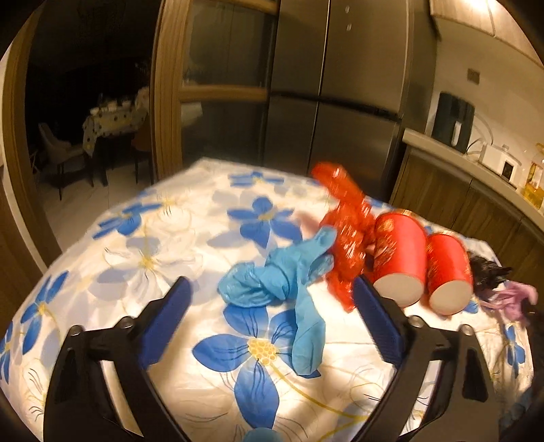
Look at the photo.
Can you tell me which is farther away, the desk near [153, 244] or the blue rubber glove near [286, 286]? The desk
Estimate the distance from the camera to the spot at pixel [389, 326]. Measure in mm. A rough figure will do. Spell it out. Sixty-six millimetres
Which is farther from the spot the photo was taken from, the spot at pixel [439, 225] or the spot at pixel [119, 157]? The spot at pixel [119, 157]
How far are the blue rubber glove near [286, 286] and the desk near [153, 244] from each other (mm)? A rough figure will do. Spell it out. One hundred forty-four millimetres
distance from the spot at pixel [252, 97] to the spot at pixel [119, 157] (mm)? A rough figure will do. Spell it out. Two thousand eighty-two millimetres
